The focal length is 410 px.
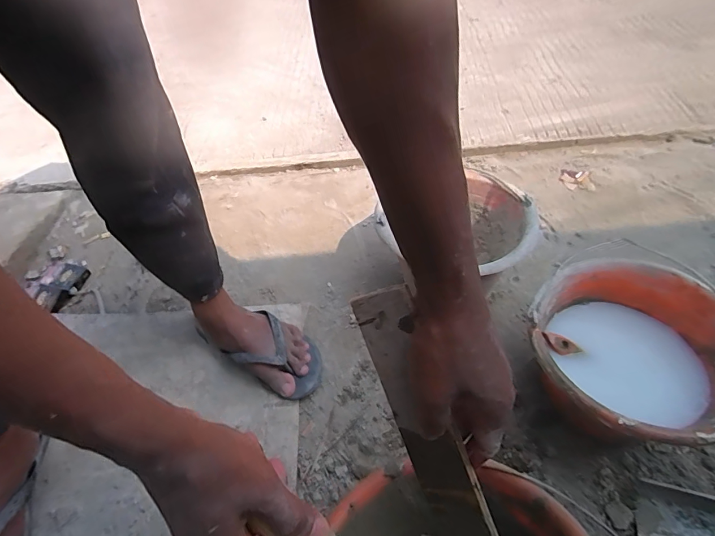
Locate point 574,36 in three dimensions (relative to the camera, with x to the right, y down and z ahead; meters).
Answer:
(0.704, -0.753, 1.356)

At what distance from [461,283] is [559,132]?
0.953 metres

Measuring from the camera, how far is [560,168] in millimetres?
958

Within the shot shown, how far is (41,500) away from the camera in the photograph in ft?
1.698

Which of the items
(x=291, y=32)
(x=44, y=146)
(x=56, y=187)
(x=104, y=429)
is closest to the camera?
(x=104, y=429)

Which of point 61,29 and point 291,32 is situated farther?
point 291,32

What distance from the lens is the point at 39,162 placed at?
117.9cm

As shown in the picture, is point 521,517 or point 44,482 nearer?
point 521,517

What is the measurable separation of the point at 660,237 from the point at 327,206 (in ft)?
2.142

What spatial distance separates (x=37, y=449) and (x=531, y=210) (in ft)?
2.574

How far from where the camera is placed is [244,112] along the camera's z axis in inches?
47.53

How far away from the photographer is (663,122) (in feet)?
3.427

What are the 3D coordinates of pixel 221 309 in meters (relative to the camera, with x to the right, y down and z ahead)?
(-0.213, 0.065, 0.633)

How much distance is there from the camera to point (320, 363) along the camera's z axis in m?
0.650

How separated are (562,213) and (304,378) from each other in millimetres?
626

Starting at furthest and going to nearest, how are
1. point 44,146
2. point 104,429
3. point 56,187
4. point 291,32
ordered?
point 291,32
point 44,146
point 56,187
point 104,429

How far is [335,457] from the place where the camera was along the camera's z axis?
57.1 centimetres

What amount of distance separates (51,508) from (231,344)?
297mm

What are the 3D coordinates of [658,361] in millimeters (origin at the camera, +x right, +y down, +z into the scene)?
(394, 122, 551)

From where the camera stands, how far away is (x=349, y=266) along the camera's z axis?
801 millimetres

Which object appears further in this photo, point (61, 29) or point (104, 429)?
point (61, 29)

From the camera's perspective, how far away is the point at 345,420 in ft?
1.985

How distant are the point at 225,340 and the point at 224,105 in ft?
2.881
